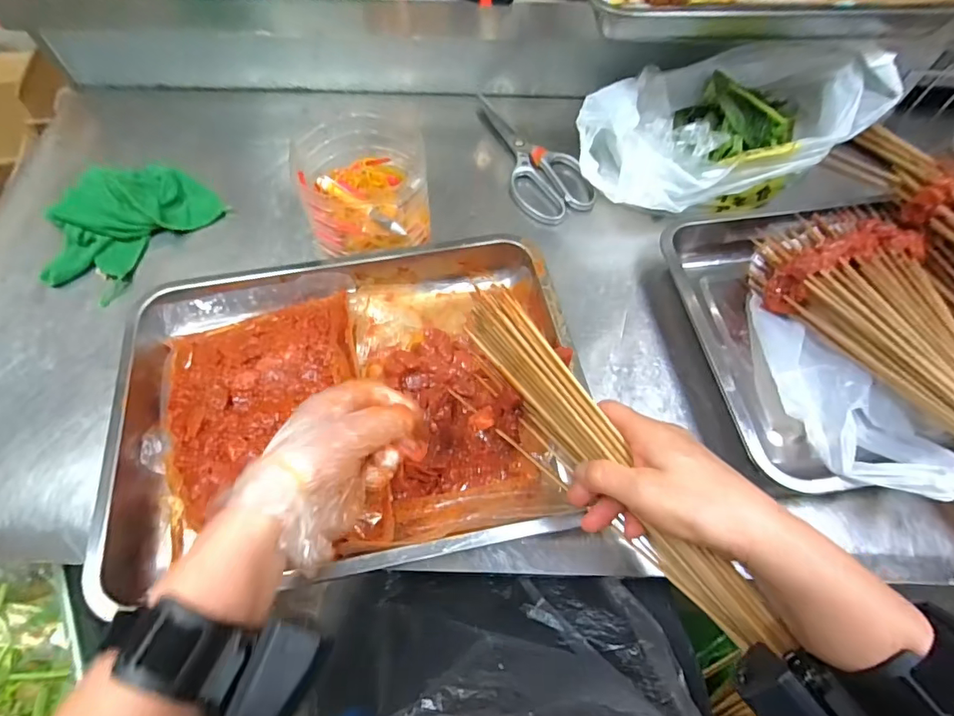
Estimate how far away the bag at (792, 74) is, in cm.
54.2
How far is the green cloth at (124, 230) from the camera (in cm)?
52.6
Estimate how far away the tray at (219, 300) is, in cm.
42.3
